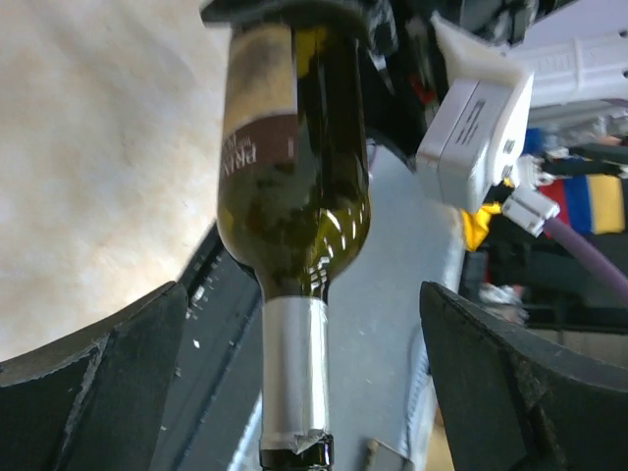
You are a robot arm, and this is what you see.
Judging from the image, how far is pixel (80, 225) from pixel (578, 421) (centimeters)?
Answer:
Approximately 27.4 centimeters.
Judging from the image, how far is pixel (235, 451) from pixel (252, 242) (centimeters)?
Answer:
Approximately 25.8 centimeters.
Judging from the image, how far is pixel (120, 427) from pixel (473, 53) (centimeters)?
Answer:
Approximately 17.2 centimeters.
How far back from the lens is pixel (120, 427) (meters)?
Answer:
Approximately 0.094 meters.
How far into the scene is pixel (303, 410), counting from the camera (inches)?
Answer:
Approximately 6.3 inches.
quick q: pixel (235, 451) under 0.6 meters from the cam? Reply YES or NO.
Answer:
YES.
